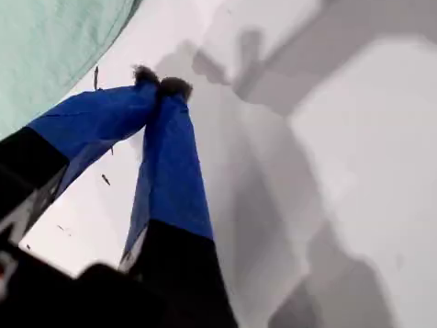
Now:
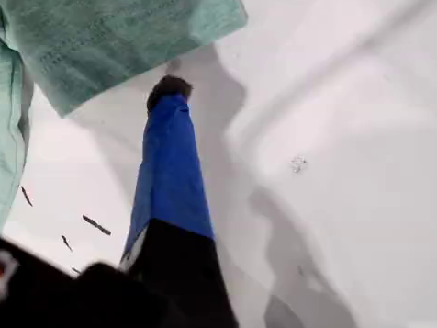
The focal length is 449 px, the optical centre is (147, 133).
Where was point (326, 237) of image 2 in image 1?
[413, 240]
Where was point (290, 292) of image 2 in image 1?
[326, 292]
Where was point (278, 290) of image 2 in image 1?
[311, 284]
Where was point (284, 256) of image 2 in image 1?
[341, 245]
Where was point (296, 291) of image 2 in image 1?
[335, 293]
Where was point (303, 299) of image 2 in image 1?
[338, 307]
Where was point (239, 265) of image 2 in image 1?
[275, 236]
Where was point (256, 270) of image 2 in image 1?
[295, 249]
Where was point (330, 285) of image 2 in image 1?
[385, 302]
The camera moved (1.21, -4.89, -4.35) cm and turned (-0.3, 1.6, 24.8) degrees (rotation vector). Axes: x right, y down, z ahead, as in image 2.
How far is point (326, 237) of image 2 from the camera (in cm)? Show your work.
In image 1: (413, 240)
Lens distortion: small
Without the rotation = (413, 240) rotated by (0.3, -1.6, -24.8) degrees = (416, 119)
Disparity in y = 119 - 237 = -118 px
Pixels from centre = 119 - 133 = -14 px
Depth = (focal length * move down - pixels from centre * move ahead) / disparity = (449 * (-4.89) - (-14) * (-4.35)) / (-118) = (-2195.61 - 60.9) / (-118) = -2256.51 / (-118) = 19.1 cm
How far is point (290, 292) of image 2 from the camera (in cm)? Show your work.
In image 1: (326, 292)
Lens distortion: small
Without the rotation = (326, 292) rotated by (0.3, -1.6, -24.8) degrees = (360, 202)
Disparity in y = 202 - 292 = -90 px
Pixels from centre = 202 - 133 = 69 px
Depth = (focal length * move down - pixels from centre * move ahead) / disparity = (449 * (-4.89) - 69 * (-4.35)) / (-90) = (-2195.61 - (-300.15)) / (-90) = -1895.46 / (-90) = 21.1 cm
